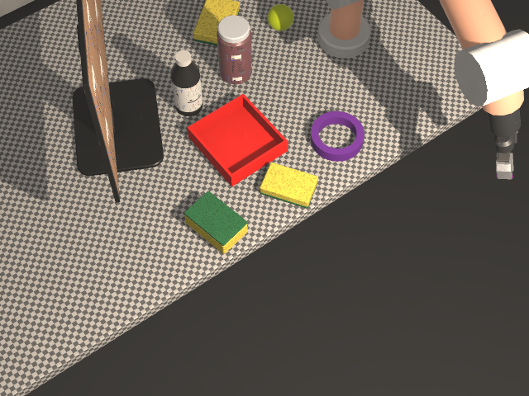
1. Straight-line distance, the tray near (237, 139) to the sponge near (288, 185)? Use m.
0.16
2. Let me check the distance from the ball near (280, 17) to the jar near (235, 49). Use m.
0.18
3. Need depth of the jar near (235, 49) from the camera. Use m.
1.80
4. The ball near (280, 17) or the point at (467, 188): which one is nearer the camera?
ball near (280, 17)
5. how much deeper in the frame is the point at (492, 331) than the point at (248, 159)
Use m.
0.76
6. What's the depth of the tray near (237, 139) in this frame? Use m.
1.83
